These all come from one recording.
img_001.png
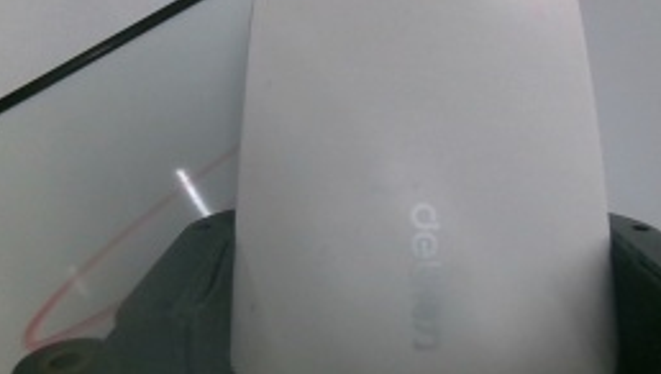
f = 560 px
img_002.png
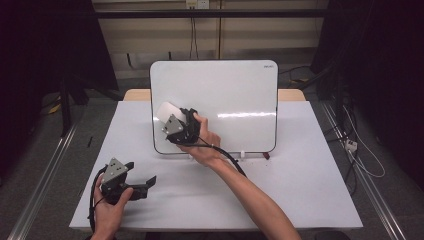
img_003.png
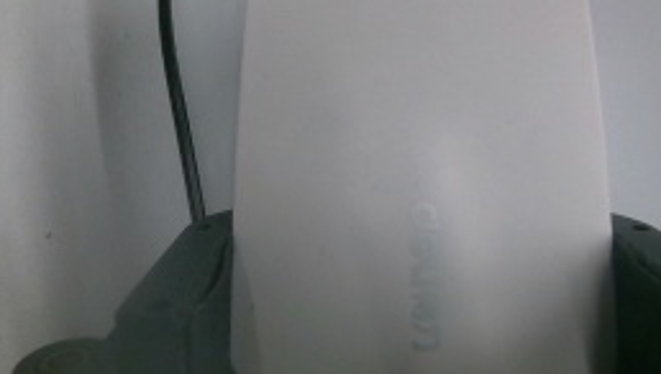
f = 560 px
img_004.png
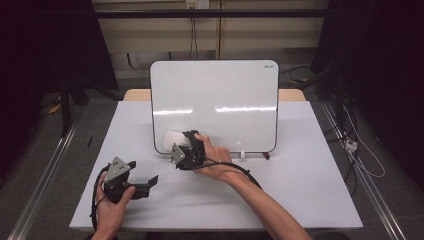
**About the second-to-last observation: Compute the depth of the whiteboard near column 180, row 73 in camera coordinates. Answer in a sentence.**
The estimated depth of the whiteboard near column 180, row 73 from the camera is 12.5 cm.

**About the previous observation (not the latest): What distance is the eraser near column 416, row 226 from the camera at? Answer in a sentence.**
The distance between the camera and the eraser near column 416, row 226 comes out to 8.3 cm.

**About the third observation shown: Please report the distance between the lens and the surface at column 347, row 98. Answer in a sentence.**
The z-distance from the camera to the surface at column 347, row 98 is 8.9 cm.

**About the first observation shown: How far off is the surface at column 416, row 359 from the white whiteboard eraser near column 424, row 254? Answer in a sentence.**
Measured point to point, the white whiteboard eraser near column 424, row 254 and the surface at column 416, row 359 are 1.5 cm apart.

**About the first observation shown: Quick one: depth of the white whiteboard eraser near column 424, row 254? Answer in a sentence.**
The white whiteboard eraser near column 424, row 254 sits 8.2 cm from the camera.

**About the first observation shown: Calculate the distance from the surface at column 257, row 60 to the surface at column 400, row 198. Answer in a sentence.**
The distance from the surface at column 257, row 60 to the surface at column 400, row 198 is 3.5 cm.

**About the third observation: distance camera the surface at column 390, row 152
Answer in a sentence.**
The picture puts the surface at column 390, row 152 at a depth of 8.6 cm.

